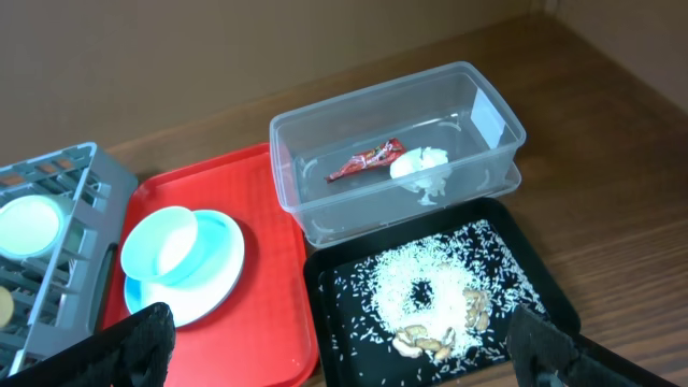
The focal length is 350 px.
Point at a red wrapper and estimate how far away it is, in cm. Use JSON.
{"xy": [378, 157], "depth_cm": 55.1}
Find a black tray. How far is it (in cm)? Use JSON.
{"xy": [378, 361], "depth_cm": 39.6}
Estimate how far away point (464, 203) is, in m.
0.456
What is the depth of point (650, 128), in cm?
50.7
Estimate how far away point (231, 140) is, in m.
0.678
